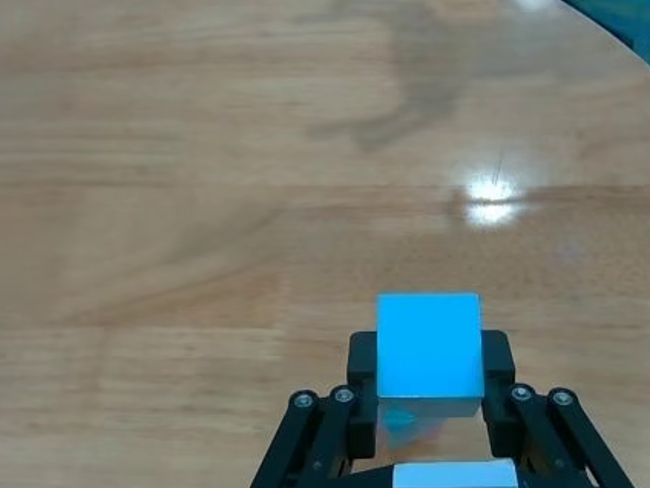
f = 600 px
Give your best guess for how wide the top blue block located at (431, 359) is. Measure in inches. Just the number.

1.1

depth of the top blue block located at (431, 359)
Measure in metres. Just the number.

0.164

